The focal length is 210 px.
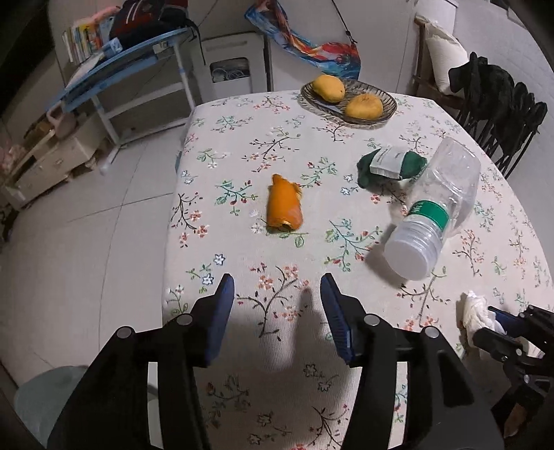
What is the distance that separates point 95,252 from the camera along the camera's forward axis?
65.9 centimetres

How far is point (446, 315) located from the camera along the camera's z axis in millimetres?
119

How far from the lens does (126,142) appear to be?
1.06 metres

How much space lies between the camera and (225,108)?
28.4 centimetres

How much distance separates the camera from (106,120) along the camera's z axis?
881mm

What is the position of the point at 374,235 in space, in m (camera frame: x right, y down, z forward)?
(0.082, 0.009, 0.164)

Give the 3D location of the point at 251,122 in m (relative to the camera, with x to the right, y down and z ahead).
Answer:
(-0.032, -0.135, 0.258)

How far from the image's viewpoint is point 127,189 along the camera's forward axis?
0.84 metres

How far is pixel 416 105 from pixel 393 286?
36.4cm

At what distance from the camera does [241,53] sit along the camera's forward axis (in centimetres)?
78.1

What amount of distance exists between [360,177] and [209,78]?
1057 mm

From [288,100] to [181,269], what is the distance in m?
0.28

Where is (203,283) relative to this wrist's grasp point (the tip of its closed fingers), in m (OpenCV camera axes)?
(-0.053, 0.008, 0.017)

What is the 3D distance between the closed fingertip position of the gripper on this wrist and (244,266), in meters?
0.03

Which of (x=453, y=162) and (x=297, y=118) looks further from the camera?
(x=297, y=118)

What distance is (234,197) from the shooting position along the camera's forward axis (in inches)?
7.49

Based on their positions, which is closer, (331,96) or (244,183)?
(244,183)

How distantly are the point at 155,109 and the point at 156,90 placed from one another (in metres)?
0.24

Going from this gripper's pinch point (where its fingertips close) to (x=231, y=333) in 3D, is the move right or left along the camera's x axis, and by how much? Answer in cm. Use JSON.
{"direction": "left", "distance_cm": 2.9}

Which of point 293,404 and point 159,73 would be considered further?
point 159,73

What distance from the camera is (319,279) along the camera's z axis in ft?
0.48

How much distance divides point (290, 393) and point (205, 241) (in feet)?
0.43

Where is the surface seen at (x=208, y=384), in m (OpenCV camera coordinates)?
(-0.044, 0.105, 0.107)

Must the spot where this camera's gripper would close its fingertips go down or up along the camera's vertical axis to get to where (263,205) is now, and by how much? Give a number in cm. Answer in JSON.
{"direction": "up", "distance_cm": 5.2}

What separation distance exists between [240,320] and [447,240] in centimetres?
19.5

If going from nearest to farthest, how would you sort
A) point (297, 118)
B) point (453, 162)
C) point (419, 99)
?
point (453, 162), point (297, 118), point (419, 99)

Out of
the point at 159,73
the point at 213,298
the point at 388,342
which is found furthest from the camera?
the point at 159,73
